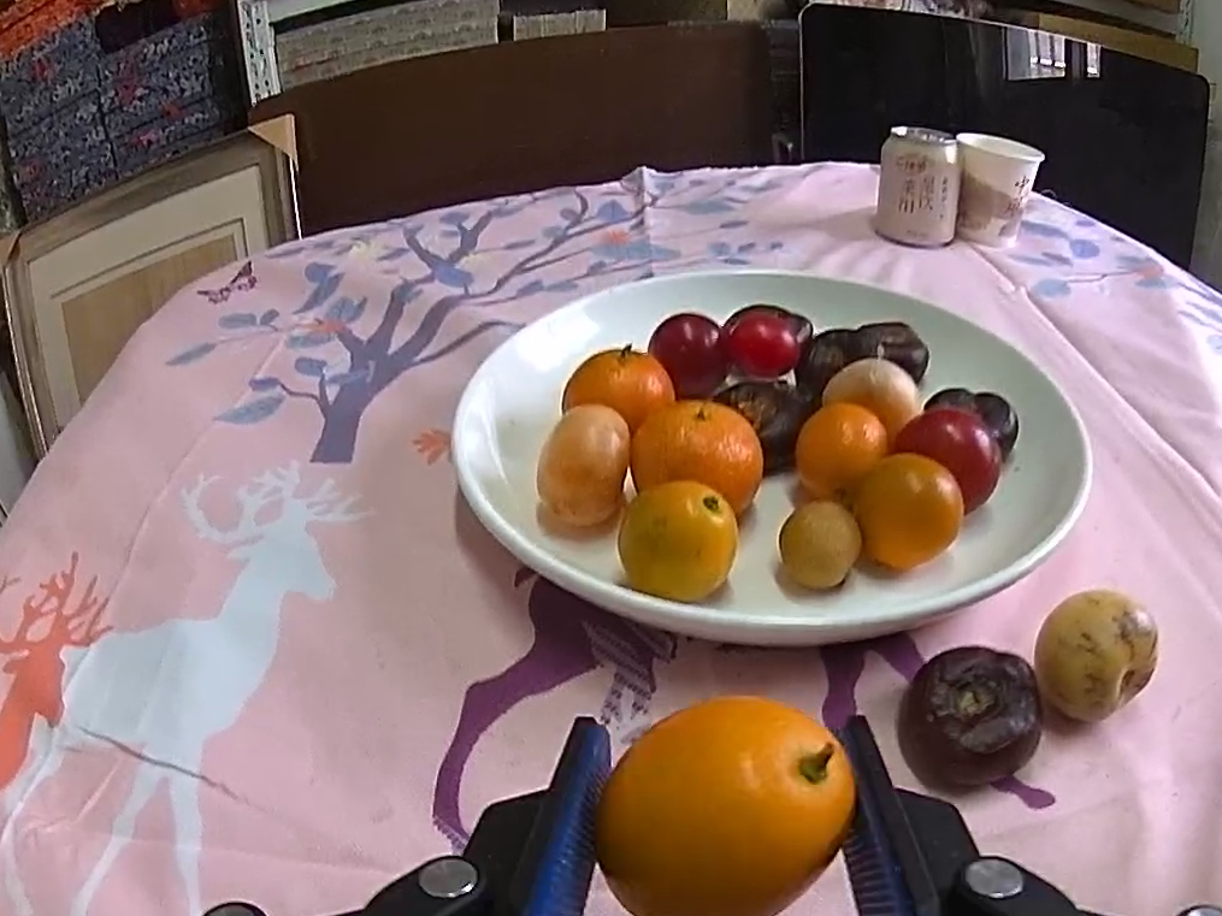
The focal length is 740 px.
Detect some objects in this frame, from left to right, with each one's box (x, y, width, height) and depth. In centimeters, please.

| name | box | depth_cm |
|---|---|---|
| white plate | [453, 270, 638, 376] | 29.9 |
| black television | [799, 4, 410, 263] | 116.1 |
| silver drink can | [874, 126, 87, 121] | 49.1 |
| white paper cup | [956, 132, 88, 115] | 49.2 |

